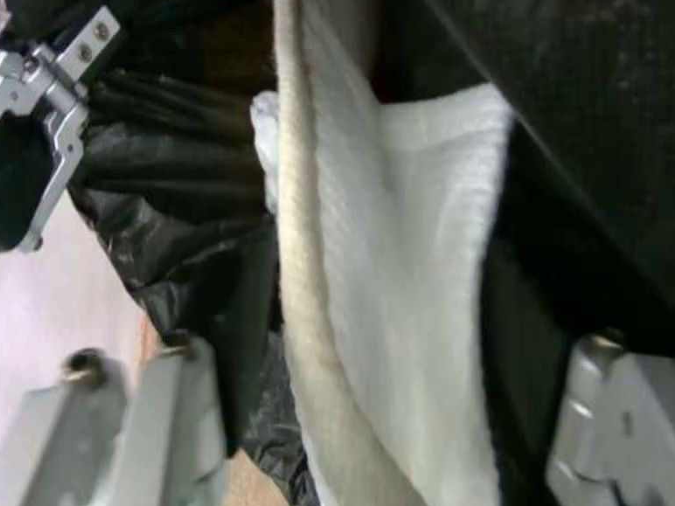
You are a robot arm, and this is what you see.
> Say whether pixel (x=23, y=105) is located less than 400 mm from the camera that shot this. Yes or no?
Yes
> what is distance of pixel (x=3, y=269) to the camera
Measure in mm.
About 599 mm
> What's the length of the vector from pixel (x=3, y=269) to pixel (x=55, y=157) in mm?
About 547 mm
